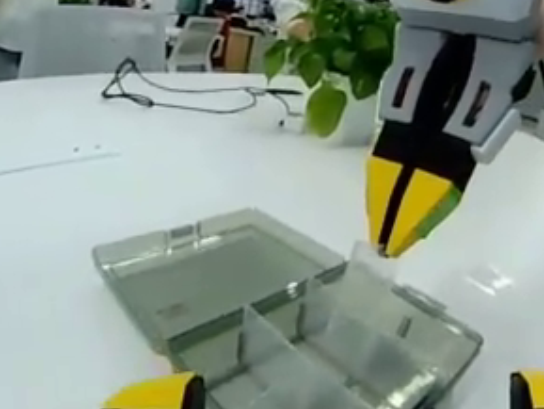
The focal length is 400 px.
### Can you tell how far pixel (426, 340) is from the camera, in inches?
Roughly 10 inches.

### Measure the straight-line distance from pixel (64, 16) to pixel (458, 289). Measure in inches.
Roughly 47 inches.

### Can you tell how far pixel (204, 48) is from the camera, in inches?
Roughly 114 inches.

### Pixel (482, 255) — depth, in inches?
Roughly 17 inches.

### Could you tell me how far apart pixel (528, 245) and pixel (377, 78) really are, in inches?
Roughly 15 inches.

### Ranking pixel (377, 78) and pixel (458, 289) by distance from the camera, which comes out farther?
Pixel (377, 78).

